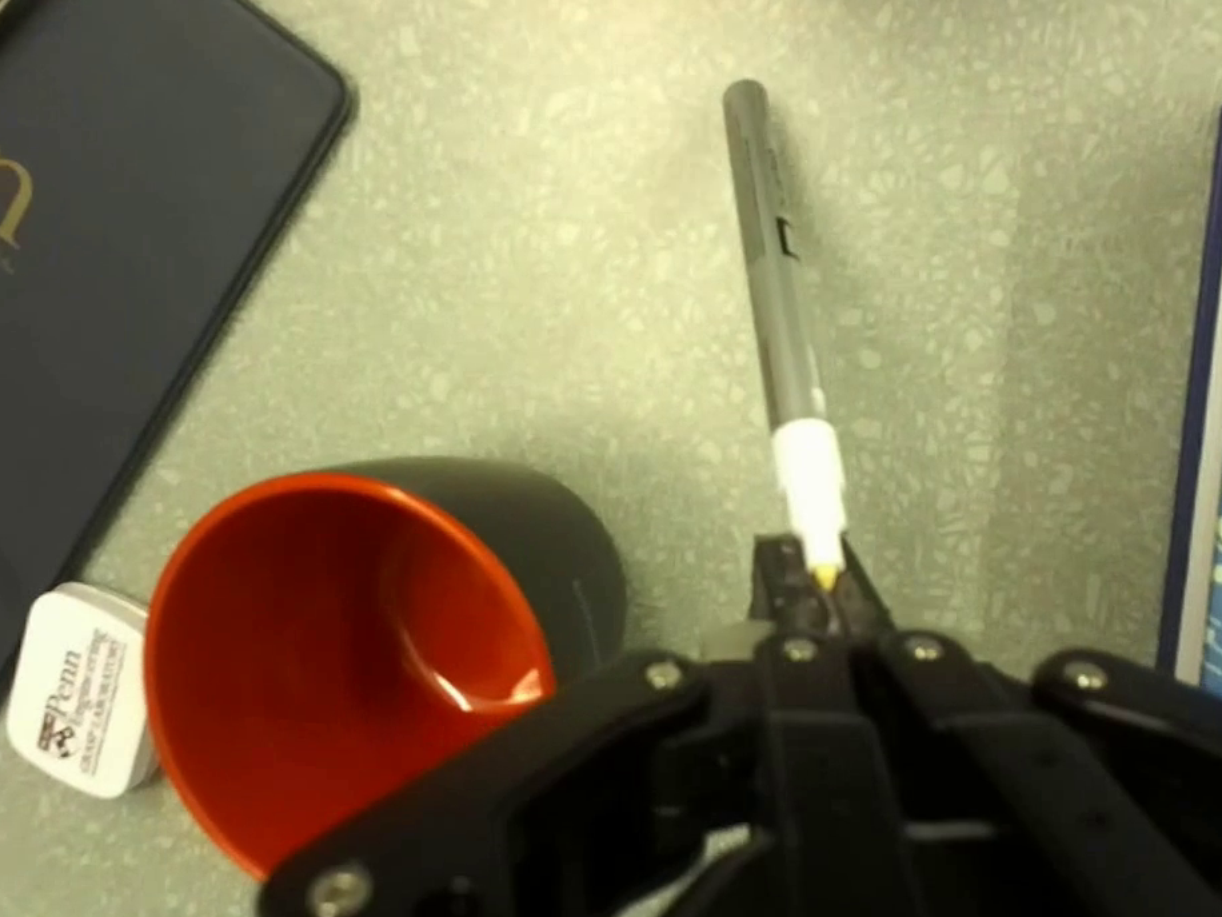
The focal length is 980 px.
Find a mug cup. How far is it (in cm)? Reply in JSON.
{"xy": [336, 668], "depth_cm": 25.0}
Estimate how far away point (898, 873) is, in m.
0.080
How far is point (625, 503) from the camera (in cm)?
25.5
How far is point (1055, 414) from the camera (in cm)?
22.5
